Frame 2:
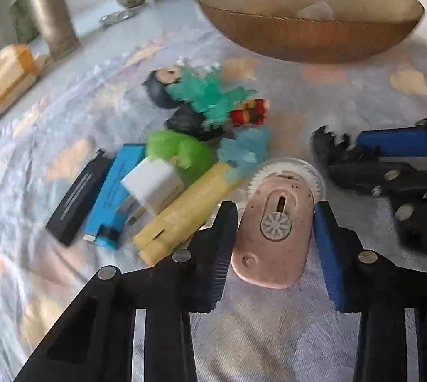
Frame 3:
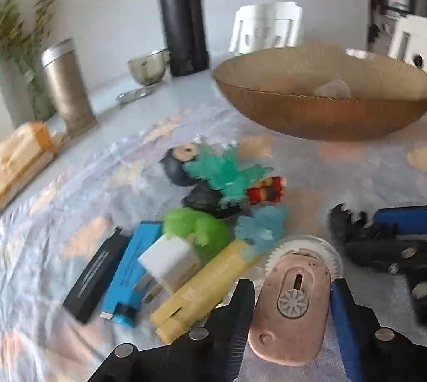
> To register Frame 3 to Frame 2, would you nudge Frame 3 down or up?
Up.
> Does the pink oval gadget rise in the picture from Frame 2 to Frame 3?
No.
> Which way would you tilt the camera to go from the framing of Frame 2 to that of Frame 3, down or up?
Up.
